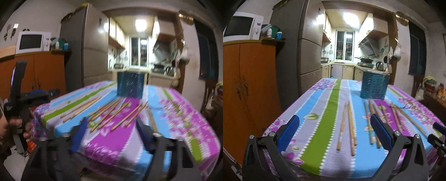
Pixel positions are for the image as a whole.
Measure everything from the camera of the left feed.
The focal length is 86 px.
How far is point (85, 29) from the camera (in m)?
0.745
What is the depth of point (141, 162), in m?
0.120
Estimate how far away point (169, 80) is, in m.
1.363
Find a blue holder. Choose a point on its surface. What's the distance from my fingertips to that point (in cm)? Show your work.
Where the fingertips would meet: pixel (111, 118), depth ≈ 12.9 cm
Blue holder: pixel (130, 86), depth ≈ 43.7 cm
Ahead = object depth - fingertip depth = 43.7 - 12.9 = 30.8 cm
Right of the fingertips ≈ 9.9 cm
Down from the fingertips ≈ -8.0 cm
Straight-line distance = √(ahead² + right² + down²) = √(30.8² + 9.9² + (-8.0)²) = 33.3 cm
